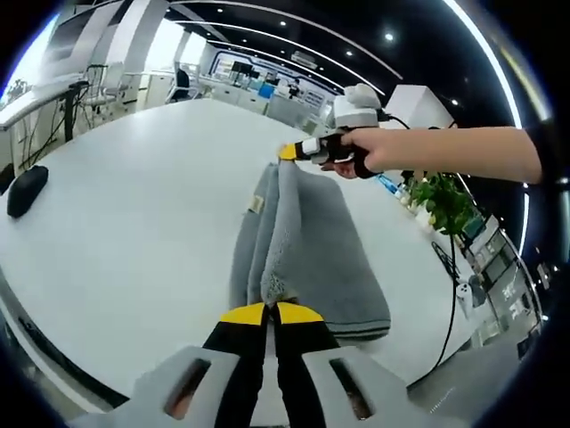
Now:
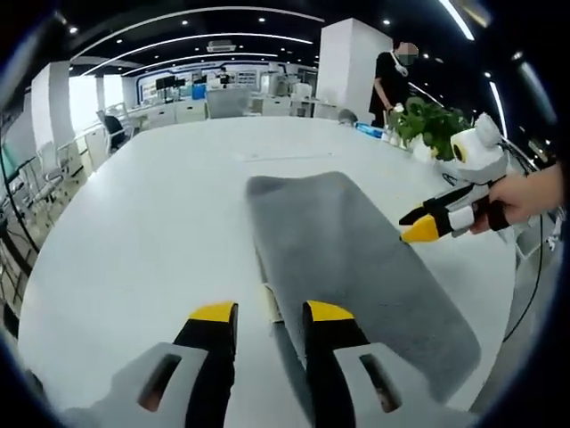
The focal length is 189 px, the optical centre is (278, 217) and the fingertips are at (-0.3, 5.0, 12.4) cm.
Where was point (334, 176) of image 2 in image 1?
[329, 180]
